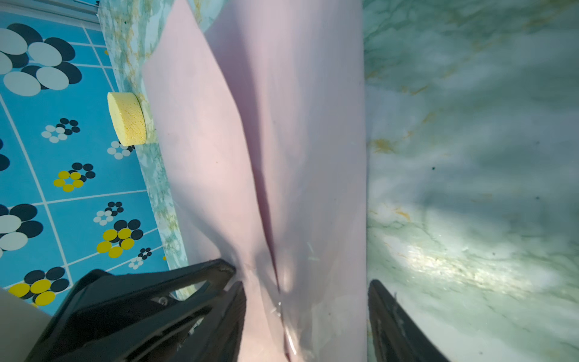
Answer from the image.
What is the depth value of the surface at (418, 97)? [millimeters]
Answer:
107
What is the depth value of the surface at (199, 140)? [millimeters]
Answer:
98
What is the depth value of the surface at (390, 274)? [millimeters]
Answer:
140
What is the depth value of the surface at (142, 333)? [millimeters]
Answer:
97
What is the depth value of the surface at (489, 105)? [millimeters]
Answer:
91
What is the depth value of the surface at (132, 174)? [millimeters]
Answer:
572
